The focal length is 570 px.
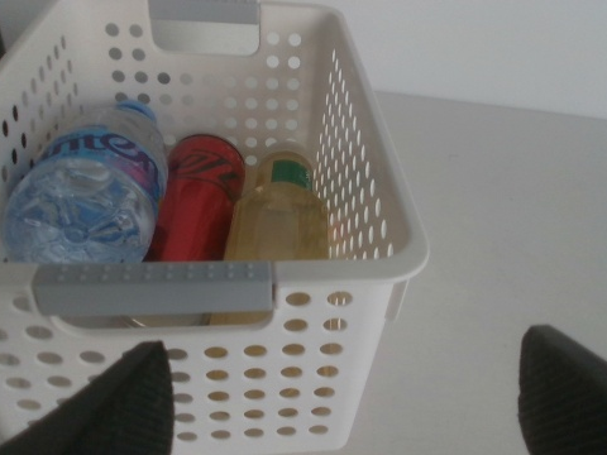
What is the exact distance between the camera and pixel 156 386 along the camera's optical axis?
0.109 m

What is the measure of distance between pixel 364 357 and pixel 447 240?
0.220 metres

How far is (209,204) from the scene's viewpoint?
352 mm

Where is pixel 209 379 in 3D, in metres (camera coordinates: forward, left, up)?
(0.247, 0.040, -0.065)

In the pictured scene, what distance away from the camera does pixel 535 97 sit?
1.991ft

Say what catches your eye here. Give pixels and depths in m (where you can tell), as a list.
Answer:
- water bottle [87,190]
- dustbin [363,190]: 0.272 m

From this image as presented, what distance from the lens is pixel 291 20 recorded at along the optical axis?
1.269 ft

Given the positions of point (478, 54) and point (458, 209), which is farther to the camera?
point (478, 54)

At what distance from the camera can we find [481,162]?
0.527m

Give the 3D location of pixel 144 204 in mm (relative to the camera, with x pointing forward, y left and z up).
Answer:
(308, 84, 12)

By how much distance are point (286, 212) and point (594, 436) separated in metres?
0.258

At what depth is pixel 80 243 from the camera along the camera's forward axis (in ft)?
0.927

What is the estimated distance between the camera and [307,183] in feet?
1.235

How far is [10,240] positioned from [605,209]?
44.0 cm

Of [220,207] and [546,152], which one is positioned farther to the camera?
[546,152]

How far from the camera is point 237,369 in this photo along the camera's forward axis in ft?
0.795

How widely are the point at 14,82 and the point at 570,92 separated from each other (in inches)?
20.72

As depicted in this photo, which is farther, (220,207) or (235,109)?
(235,109)
